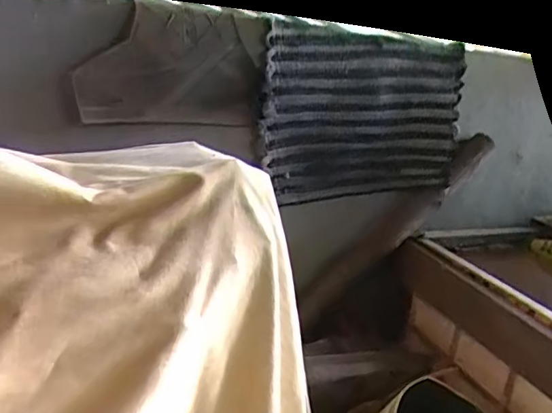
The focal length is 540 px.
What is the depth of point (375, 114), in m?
0.884
